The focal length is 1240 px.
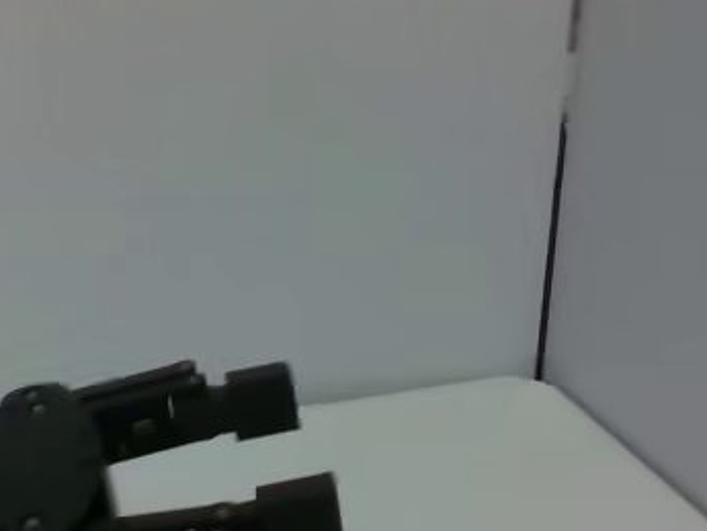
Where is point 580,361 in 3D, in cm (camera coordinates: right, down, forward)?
(12.5, 5.3, 69.2)

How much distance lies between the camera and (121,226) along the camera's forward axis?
0.61 meters

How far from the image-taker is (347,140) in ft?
2.09

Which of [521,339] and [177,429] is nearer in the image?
[177,429]

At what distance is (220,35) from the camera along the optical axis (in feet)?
1.95

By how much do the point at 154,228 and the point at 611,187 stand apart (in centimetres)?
23.2

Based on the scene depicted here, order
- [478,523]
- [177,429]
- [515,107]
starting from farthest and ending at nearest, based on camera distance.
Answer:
1. [515,107]
2. [478,523]
3. [177,429]

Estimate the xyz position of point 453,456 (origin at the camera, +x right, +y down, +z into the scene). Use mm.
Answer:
(52, 99, 646)

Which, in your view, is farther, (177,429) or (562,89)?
(562,89)

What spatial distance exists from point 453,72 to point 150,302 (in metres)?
0.19

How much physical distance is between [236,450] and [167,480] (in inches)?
1.81

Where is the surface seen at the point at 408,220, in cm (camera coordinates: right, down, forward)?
(2.9, -2.4, 66.9)

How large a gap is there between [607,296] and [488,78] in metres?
0.13

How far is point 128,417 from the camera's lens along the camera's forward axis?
0.33 m

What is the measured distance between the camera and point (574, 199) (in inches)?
26.78

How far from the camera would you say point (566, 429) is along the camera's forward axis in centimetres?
67.5

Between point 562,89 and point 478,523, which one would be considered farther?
point 562,89

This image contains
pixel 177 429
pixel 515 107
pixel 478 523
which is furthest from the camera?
pixel 515 107

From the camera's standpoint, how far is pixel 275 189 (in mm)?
635

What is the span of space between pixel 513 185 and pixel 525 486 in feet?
0.54

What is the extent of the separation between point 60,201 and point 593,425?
307mm

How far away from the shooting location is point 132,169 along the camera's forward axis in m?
0.60

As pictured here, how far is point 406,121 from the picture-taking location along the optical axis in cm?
64.6
